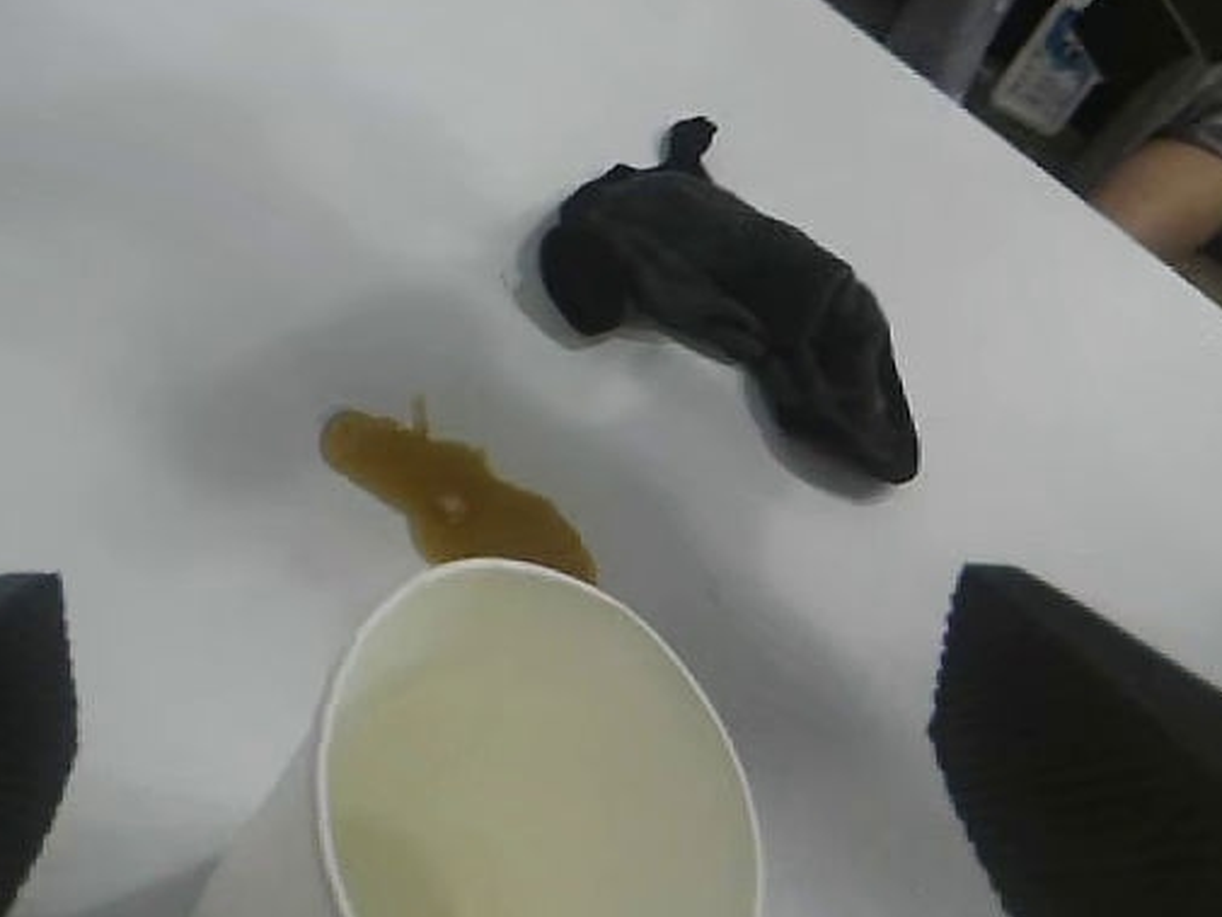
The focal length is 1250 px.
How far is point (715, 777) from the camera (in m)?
0.21
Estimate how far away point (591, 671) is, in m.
0.23
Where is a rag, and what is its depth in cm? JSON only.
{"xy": [746, 310], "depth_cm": 39.9}
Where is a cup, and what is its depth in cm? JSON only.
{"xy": [540, 785], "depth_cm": 23.6}
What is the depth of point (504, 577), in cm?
22.0
